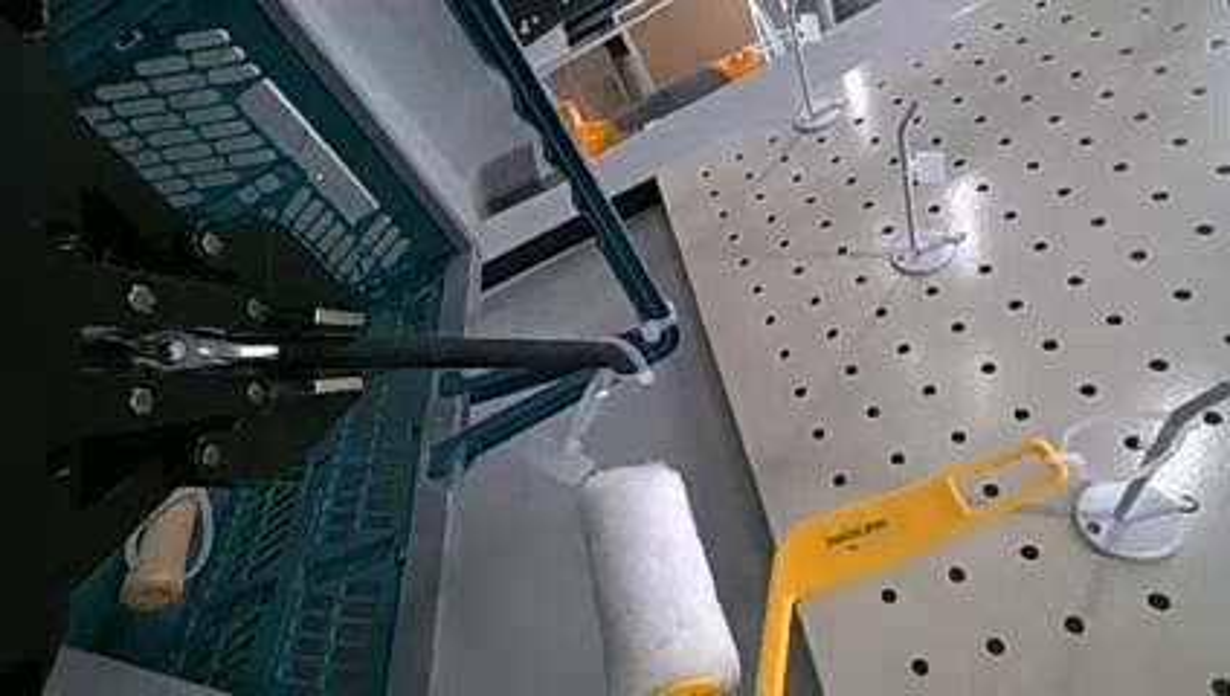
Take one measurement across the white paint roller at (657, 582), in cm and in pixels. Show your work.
True span ≈ 3.8 cm
Edges: (596, 592), (708, 574)
Span in pixels = √((708 - 596)² + (592 - 574)²) = 113 px
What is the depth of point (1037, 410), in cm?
28.3
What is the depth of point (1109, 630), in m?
0.227
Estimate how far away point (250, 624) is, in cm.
26.3
